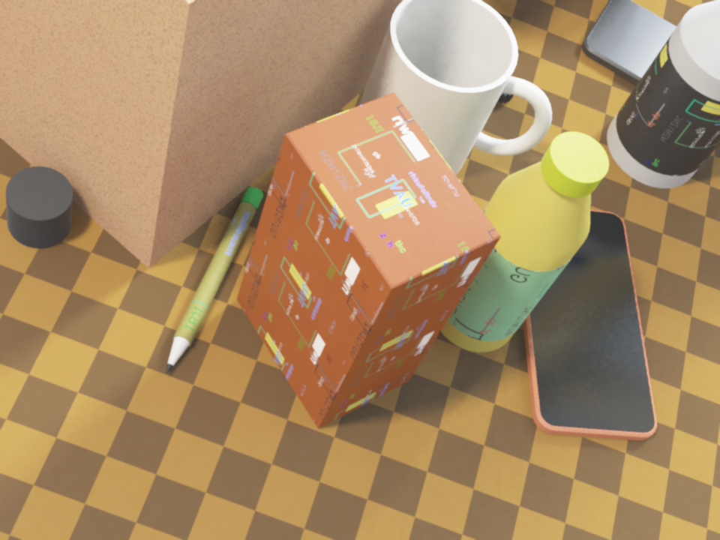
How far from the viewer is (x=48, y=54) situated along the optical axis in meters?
0.576

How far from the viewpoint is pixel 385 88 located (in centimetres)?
67.6

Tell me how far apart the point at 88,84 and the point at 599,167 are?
10.02 inches

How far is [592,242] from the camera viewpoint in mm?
730

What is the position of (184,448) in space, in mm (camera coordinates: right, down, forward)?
(-93, 94, 608)

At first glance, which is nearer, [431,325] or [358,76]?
[431,325]

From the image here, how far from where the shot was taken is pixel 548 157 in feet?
1.819

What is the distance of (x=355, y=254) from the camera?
1.679 feet

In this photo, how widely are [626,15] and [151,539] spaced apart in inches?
20.24

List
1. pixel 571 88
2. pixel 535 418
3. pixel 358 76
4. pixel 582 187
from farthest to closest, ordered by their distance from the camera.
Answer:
pixel 571 88 > pixel 358 76 > pixel 535 418 > pixel 582 187

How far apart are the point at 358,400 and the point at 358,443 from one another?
0.024m

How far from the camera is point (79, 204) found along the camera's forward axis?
66.3cm

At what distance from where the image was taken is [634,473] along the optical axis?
663 mm

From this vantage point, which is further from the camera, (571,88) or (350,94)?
(571,88)

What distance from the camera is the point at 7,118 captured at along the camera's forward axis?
654mm

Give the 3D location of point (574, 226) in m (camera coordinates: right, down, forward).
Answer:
(0.108, -0.022, 0.577)
